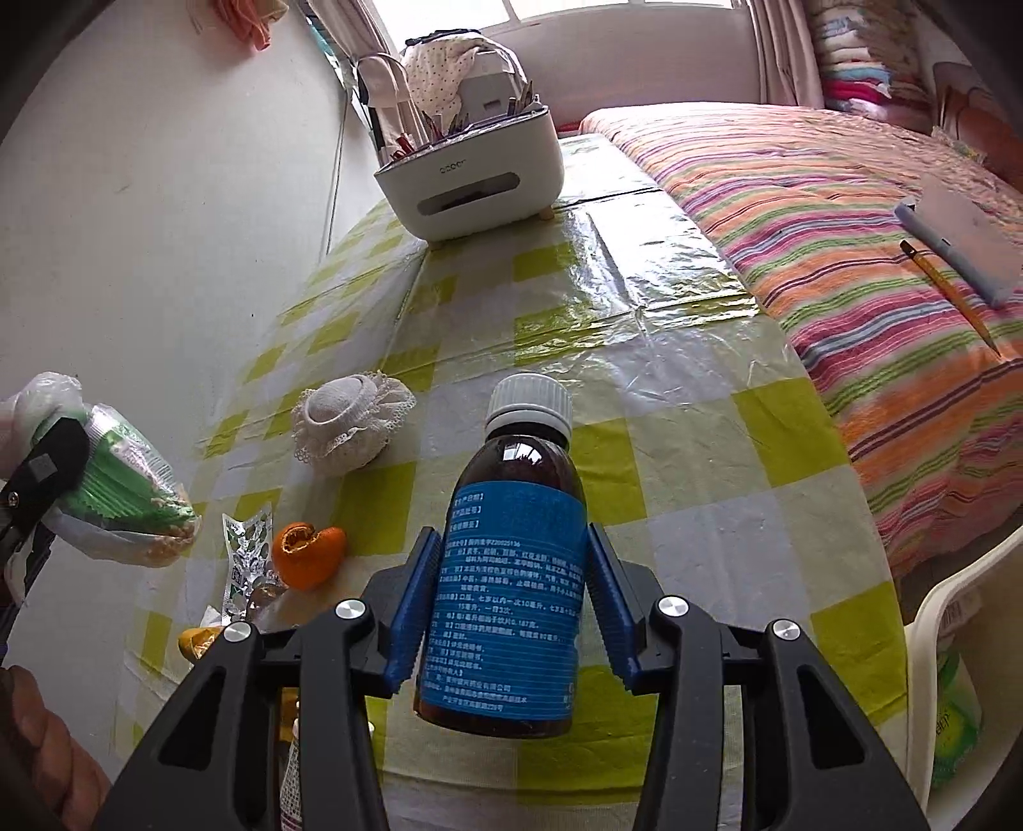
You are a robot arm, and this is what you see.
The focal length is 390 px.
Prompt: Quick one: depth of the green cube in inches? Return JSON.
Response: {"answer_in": null}

Prompt: At which pixel can you see the brown medicine bottle, and how far away, in inches? Return JSON.
Response: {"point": [518, 499], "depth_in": 4.0}

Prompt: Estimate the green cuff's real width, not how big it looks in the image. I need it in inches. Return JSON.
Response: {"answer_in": null}

